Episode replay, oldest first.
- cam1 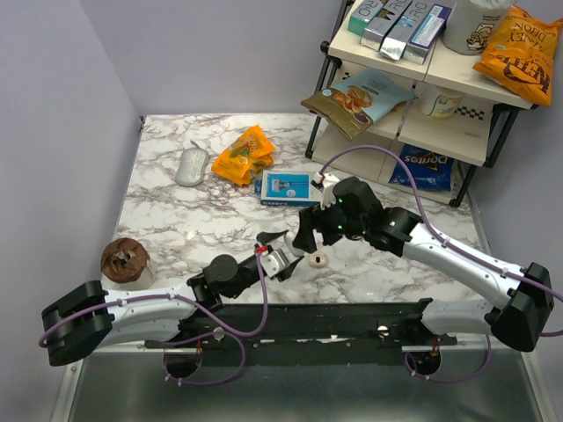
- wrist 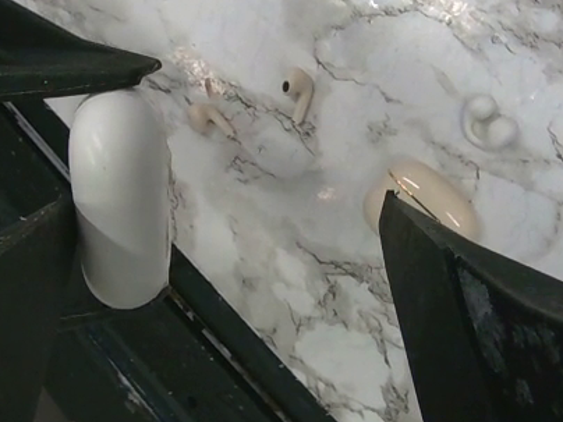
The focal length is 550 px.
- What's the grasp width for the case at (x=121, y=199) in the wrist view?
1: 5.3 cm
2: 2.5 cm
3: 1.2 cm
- 2
